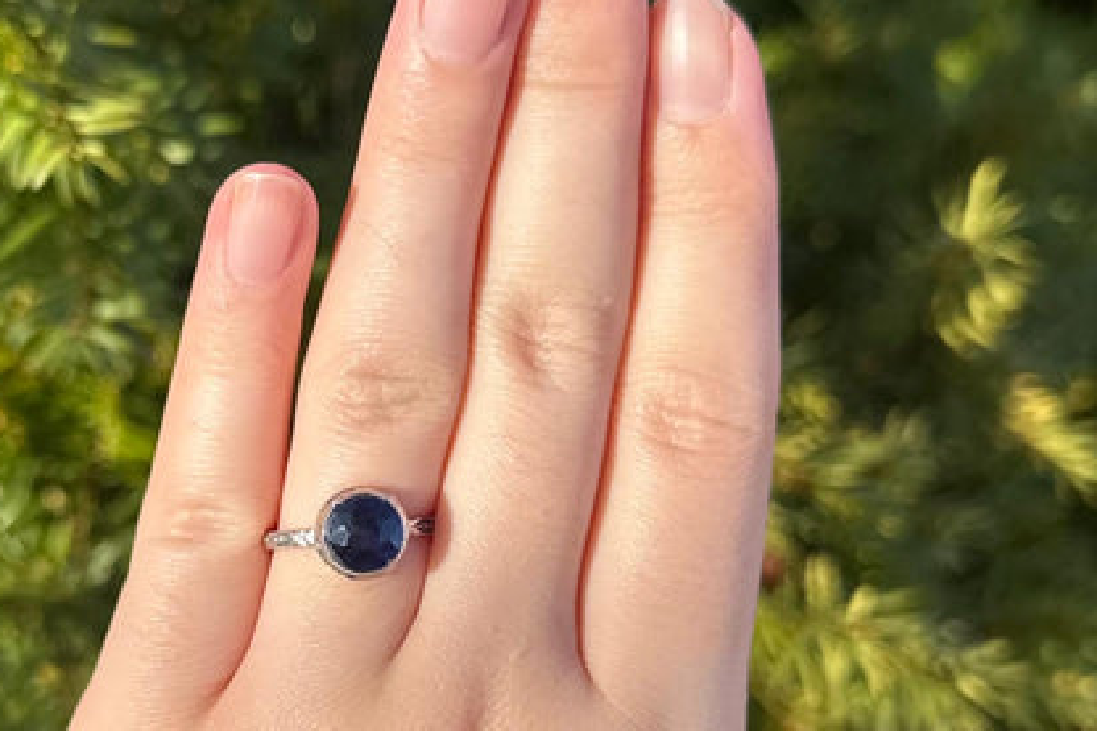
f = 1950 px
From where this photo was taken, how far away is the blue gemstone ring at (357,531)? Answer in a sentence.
The blue gemstone ring at (357,531) sits about 20.7 cm away.
